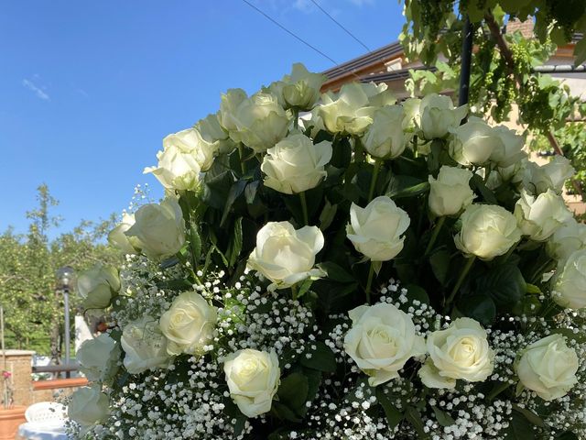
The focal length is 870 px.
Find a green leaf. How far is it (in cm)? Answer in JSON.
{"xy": [502, 284], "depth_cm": 90.0}
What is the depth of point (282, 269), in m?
0.862
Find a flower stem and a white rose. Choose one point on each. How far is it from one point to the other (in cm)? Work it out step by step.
Flower stem: pixel (461, 279), depth ≈ 90.3 cm
White rose: pixel (382, 341), depth ≈ 84.2 cm
Gap across the image ≈ 10.4 cm
Depth gap = 90.3 − 84.2 = 6.1 cm
Straight-line distance = √(gap across the image² + depth gap²) = √(10.4² + 6.1²) = 12.1 cm
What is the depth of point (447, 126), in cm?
95.2
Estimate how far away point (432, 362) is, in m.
0.861
